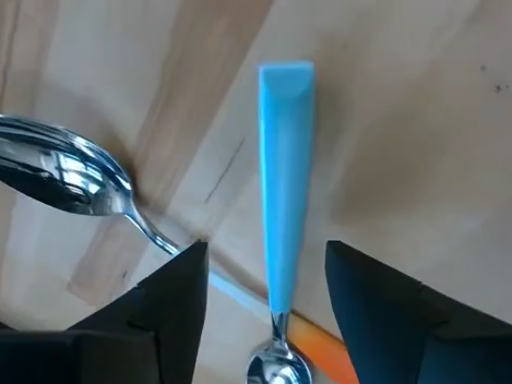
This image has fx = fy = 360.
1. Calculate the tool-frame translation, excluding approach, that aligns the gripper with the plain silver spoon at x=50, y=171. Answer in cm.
Left 7.1 centimetres, up 2.4 centimetres.
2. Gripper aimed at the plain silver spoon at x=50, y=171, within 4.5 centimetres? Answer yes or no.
No.
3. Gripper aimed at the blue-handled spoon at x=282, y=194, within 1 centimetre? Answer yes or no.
No.
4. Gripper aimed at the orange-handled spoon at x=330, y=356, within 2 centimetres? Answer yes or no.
No.
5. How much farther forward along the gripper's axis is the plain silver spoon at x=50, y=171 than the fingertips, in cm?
About 1.4 centimetres.
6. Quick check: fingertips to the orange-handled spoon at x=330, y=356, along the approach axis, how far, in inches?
About 0.5 inches.
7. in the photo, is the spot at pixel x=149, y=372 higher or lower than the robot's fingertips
Lower.
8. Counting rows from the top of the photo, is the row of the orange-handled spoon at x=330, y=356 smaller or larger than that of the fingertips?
Larger.
